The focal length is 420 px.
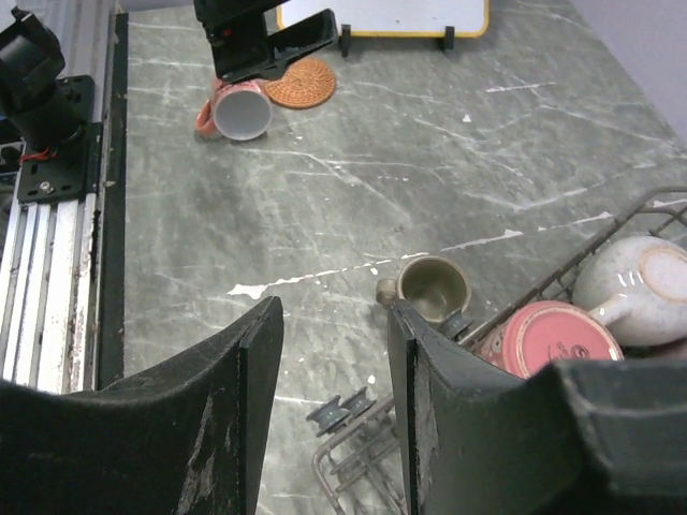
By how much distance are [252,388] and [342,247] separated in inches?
13.99

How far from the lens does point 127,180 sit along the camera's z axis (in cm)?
49.1

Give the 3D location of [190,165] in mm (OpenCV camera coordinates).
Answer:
(-193, -106, 505)

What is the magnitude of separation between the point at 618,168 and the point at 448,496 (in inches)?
22.40

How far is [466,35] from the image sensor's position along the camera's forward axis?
0.600 metres

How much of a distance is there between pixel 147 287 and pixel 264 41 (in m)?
0.267

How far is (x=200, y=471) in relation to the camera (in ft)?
0.249

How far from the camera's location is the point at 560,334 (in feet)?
0.941

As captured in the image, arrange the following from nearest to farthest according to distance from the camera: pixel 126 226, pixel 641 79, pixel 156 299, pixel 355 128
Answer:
pixel 156 299
pixel 126 226
pixel 355 128
pixel 641 79

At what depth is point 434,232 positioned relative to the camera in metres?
0.471

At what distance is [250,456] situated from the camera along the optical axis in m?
0.105

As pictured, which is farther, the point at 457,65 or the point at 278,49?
the point at 457,65

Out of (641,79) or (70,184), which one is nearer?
(70,184)

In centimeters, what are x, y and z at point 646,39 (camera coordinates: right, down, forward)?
(40.7, -29.7, 57.5)

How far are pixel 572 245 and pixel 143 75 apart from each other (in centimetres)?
59.4

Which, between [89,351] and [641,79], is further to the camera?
[641,79]

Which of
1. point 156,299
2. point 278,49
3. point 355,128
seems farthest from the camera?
point 355,128

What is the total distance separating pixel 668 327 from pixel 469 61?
1.454ft

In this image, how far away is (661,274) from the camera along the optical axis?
344mm

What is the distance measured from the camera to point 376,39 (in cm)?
62.7

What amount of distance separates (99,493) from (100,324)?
1.411 feet

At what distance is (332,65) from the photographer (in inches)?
23.50

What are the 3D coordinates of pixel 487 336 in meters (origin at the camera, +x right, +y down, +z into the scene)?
(0.105, 0.063, 0.326)
